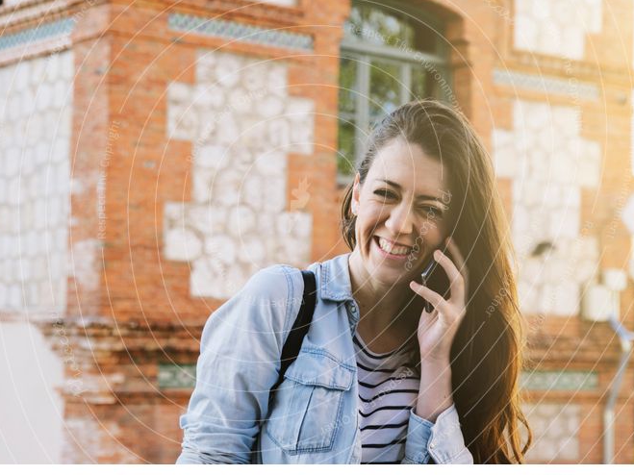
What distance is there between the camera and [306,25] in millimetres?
3076

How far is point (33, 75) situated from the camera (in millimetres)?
2849

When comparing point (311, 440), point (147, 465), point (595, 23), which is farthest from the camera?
point (595, 23)

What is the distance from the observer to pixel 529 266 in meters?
3.51

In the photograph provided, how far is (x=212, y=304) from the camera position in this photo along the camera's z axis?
2.96 meters

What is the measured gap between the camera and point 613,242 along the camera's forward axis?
12.1ft

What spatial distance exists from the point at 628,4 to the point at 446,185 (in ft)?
6.85

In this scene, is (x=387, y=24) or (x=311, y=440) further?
(x=387, y=24)

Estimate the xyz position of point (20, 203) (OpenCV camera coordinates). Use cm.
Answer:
(-83, -10, 287)

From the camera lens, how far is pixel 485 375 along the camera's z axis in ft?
6.11

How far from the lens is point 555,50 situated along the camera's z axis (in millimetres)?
3506

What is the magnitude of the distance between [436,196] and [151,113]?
1234mm

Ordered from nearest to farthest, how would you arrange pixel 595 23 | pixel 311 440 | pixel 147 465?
pixel 311 440
pixel 147 465
pixel 595 23

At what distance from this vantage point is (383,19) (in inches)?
131

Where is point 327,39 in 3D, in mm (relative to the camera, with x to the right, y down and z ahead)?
(32, -599, 3103)

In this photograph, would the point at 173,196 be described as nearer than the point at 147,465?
No

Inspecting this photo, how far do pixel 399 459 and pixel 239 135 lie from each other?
145 centimetres

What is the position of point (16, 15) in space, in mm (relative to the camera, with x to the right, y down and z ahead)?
(-841, -622, 2855)

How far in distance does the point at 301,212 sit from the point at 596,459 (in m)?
1.53

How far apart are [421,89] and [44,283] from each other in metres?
1.35

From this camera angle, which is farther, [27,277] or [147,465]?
[27,277]

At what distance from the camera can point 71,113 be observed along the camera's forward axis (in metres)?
2.83

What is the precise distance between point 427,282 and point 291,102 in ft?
4.16
